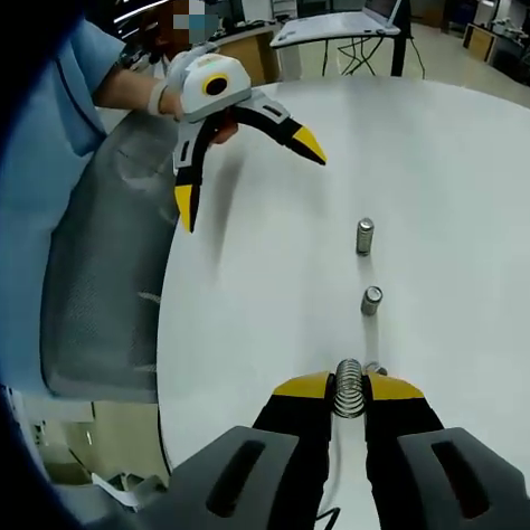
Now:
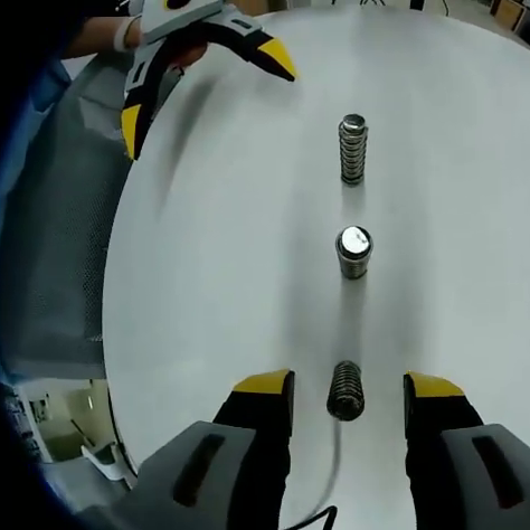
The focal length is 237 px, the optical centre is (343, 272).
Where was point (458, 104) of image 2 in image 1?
[434, 179]
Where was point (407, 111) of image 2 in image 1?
[396, 193]
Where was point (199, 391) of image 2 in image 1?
[260, 402]
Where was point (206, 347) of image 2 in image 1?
[268, 368]
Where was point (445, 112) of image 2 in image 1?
[424, 189]
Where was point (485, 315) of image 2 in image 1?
[457, 332]
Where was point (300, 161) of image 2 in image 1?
[326, 238]
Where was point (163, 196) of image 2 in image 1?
[217, 258]
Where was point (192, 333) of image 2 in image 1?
[256, 360]
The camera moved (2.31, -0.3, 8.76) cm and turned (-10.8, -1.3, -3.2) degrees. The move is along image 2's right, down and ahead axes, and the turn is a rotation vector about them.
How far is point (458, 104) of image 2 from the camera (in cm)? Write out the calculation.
In image 1: (434, 179)
Lens distortion: too large to triangulate
Depth by eye ≈ 17.5 cm
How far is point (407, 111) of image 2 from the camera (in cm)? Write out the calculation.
In image 1: (396, 193)
Lens distortion: too large to triangulate
Depth by eye ≈ 17.2 cm
